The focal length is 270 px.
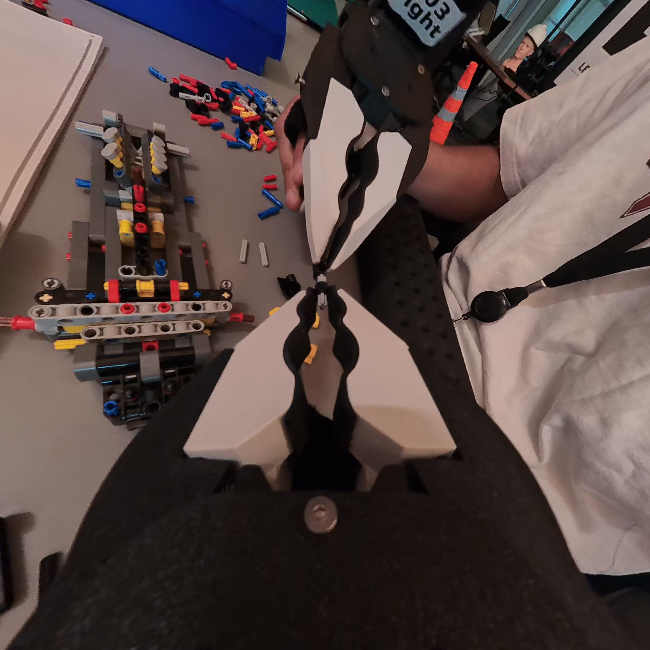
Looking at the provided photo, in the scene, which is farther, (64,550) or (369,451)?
(64,550)

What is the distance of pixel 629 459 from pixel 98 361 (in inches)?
12.79

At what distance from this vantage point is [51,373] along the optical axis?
0.136 meters

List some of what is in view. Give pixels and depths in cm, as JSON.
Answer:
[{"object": "small grey pin", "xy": [321, 279], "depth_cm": 15.0}, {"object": "chassis", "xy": [133, 274], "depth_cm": 14.9}]

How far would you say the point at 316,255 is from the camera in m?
0.152

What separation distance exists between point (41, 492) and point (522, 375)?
0.333 meters

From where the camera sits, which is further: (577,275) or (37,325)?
(577,275)

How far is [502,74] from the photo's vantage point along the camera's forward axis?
257.4cm

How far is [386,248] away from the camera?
278 mm

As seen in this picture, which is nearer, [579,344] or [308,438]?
[308,438]

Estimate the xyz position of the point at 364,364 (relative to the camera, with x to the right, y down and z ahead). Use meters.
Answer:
(0.013, 0.013, 0.090)

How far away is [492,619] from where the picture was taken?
3.9 centimetres

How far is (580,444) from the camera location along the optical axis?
0.209m

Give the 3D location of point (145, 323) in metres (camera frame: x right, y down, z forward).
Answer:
(-0.098, -0.001, 0.149)

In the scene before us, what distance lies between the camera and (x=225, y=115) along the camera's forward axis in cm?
30.6

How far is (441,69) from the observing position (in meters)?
4.019

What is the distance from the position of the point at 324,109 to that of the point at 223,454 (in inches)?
6.77

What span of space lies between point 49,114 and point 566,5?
675.2cm
